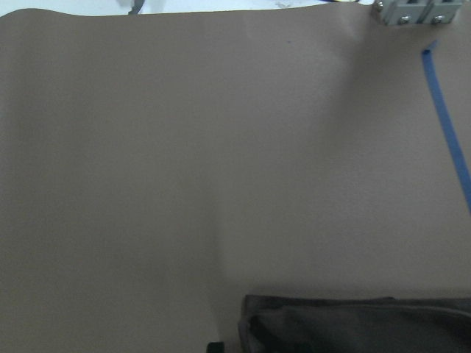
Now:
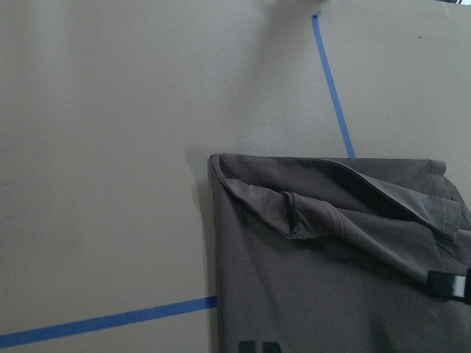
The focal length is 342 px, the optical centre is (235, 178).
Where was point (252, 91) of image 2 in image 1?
[319, 182]
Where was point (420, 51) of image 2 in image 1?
out of view
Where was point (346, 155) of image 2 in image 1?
out of view
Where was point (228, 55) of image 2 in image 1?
[284, 126]
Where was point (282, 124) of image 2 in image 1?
[371, 238]
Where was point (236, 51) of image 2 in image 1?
[297, 119]
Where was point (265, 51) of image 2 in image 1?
[344, 115]
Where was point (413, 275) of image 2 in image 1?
out of view
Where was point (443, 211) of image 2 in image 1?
out of view
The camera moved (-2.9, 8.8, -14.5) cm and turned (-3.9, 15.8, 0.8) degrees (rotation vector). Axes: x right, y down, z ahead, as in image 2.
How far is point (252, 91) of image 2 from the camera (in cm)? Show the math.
Match in image 1: (319, 182)
Lens distortion: small
With the camera's turn undone = (319, 182) rotated by (3.9, -15.8, -0.8) degrees = (223, 158)
Disparity in y = 158 - 91 = 67 px
Pixels from centre = 158 - 178 = -20 px
Depth = (focal length × move down - pixels from centre × move ahead) / disparity = (342 × 8.8 - (-20) × (-14.5)) / 67 = (3009.6 - 290) / 67 = 2719.6 / 67 = 40.6 cm
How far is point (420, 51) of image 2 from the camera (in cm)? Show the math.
Match in image 1: out of view, so can't triangulate
Depth ≈ 51.7 cm
